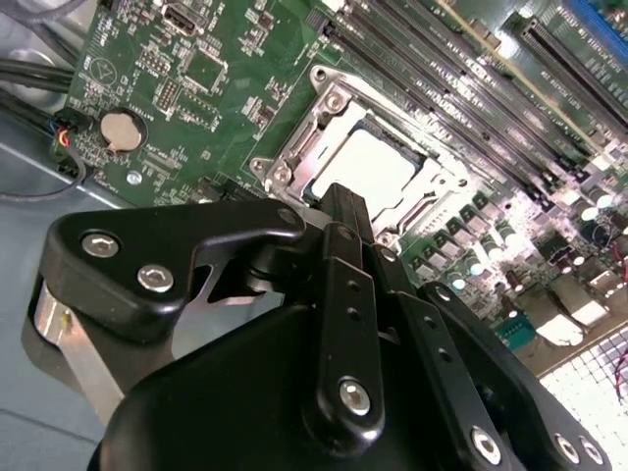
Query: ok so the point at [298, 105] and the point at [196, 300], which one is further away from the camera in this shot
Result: The point at [298, 105].
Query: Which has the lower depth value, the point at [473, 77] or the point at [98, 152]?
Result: The point at [473, 77].
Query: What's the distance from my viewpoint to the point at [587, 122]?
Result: 188 mm.
